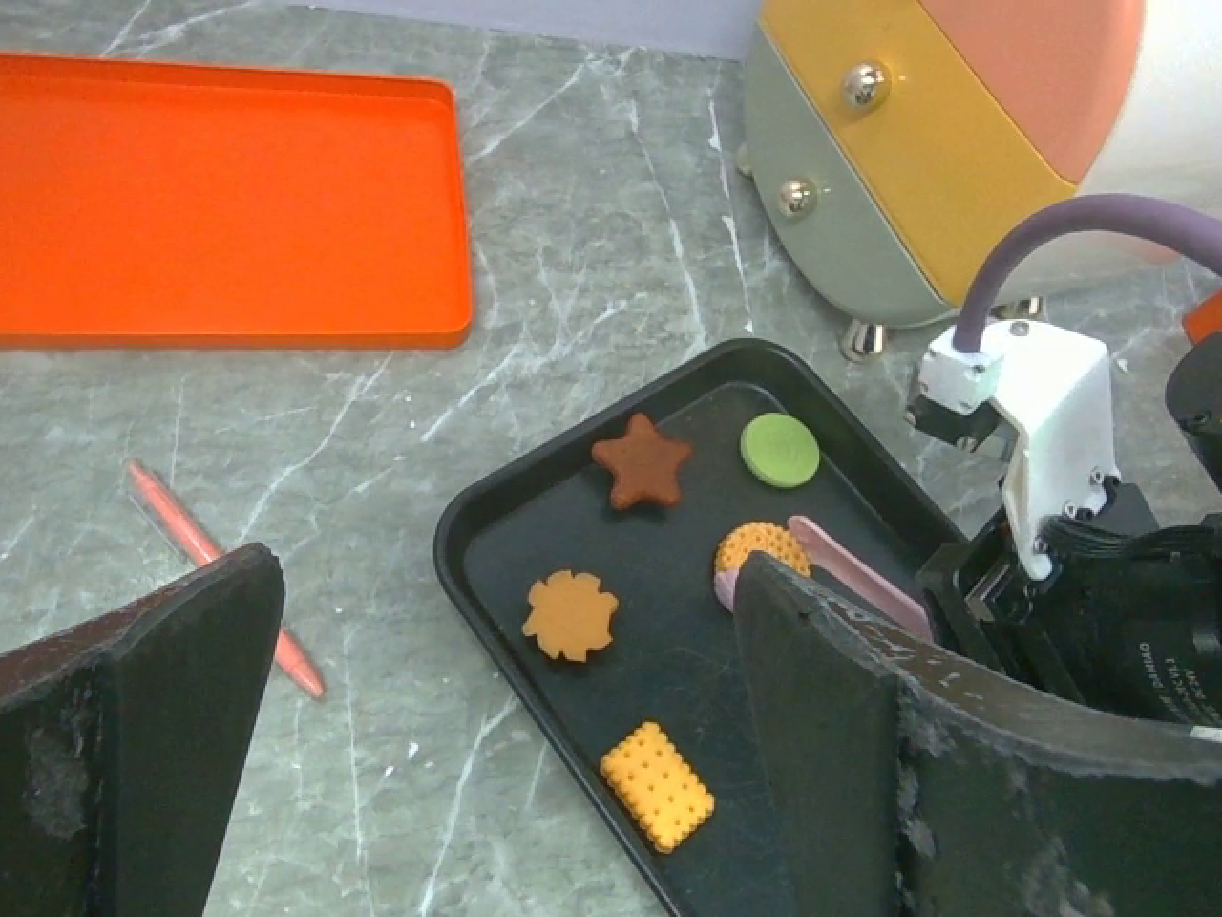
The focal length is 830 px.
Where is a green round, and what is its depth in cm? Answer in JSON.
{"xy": [779, 440], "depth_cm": 45.4}
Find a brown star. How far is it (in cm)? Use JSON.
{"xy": [644, 457], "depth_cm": 42.3}
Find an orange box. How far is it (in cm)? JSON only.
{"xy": [109, 201], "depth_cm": 46.5}
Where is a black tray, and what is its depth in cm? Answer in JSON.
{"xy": [531, 524], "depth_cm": 41.7}
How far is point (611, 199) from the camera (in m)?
0.529
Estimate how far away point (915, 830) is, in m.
0.078
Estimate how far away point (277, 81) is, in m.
0.519
